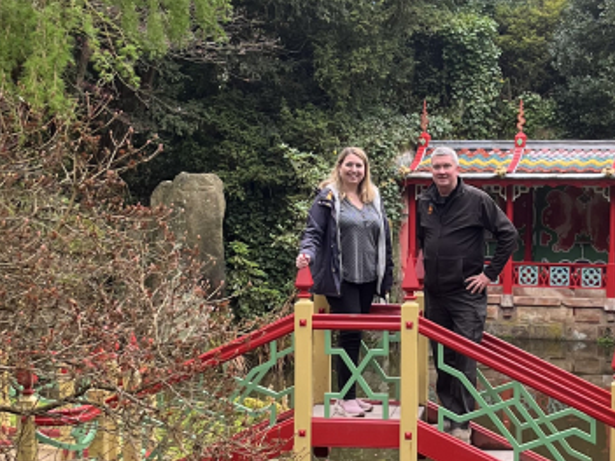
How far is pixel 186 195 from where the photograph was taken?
16.3m

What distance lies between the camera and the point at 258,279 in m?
17.7

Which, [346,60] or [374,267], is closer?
[374,267]

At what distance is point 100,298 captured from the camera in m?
5.53

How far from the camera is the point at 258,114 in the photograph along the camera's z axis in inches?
795

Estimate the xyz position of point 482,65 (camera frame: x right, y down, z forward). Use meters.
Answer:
(3.71, -3.48, 23.72)

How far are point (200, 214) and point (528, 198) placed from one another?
769 centimetres

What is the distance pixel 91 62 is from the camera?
17.7 meters

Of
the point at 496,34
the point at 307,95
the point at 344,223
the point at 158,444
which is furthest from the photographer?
the point at 496,34

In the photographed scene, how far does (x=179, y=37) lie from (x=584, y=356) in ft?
34.6

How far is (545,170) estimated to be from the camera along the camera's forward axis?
19.3m

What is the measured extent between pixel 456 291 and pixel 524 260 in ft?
46.0

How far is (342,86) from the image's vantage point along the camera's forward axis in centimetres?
2103

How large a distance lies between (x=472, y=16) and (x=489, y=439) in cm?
1824

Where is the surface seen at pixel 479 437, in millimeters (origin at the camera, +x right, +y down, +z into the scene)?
(1033, 1243, 6675)

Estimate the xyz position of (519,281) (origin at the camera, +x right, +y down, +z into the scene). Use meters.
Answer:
(3.79, 0.91, 19.89)

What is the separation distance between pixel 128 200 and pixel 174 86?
248 centimetres

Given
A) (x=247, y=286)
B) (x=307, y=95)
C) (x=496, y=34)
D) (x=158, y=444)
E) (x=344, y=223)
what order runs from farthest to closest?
(x=496, y=34), (x=307, y=95), (x=247, y=286), (x=344, y=223), (x=158, y=444)

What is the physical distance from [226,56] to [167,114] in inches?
57.6

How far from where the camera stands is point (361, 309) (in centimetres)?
684

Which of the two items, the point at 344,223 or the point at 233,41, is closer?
the point at 344,223

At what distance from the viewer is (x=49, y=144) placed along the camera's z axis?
299 inches

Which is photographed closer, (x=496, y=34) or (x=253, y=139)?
(x=253, y=139)
